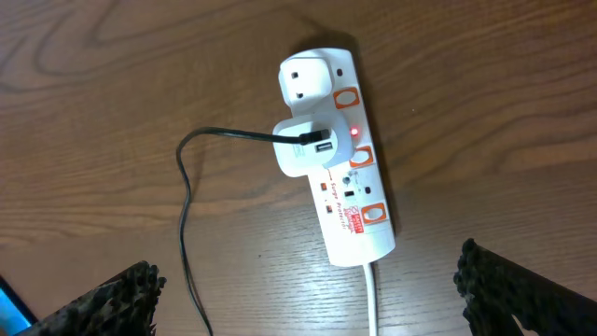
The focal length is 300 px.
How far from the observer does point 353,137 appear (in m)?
0.275

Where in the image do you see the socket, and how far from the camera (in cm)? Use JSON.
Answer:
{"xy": [350, 193], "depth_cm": 28.2}

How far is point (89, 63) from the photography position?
384 millimetres

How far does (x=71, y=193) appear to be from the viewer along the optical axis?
43.3 centimetres

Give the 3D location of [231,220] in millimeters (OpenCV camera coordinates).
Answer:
(-75, 64, 357)

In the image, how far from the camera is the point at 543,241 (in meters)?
0.265

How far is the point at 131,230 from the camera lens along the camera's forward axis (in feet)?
1.340

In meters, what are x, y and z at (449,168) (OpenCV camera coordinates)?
(0.142, 0.002, 0.278)

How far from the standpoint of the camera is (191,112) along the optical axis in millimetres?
350

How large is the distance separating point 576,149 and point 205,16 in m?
0.370

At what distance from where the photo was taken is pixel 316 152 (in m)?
0.252

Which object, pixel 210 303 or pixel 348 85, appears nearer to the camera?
pixel 348 85

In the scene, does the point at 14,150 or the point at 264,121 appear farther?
the point at 14,150

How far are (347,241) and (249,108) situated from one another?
0.171 metres

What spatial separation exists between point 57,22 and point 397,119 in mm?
442

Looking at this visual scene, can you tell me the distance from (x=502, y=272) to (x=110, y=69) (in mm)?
439

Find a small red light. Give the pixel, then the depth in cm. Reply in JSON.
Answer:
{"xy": [356, 132], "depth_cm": 27.3}

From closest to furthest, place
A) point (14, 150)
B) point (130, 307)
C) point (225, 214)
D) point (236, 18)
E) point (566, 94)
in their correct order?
point (130, 307)
point (566, 94)
point (236, 18)
point (225, 214)
point (14, 150)

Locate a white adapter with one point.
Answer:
[298, 150]

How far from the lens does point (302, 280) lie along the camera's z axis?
1.120ft
